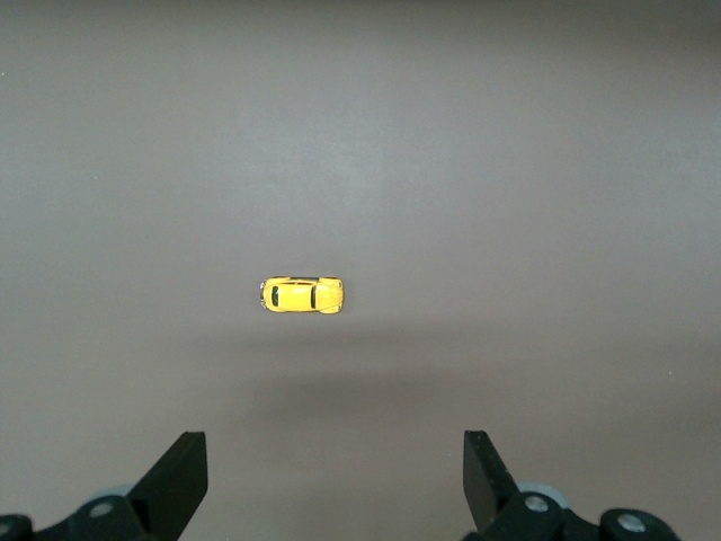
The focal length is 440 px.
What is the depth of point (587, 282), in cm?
61.5
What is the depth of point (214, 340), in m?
0.60
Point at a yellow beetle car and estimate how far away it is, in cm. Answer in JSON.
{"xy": [284, 293], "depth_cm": 56.8}
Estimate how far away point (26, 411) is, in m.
0.60
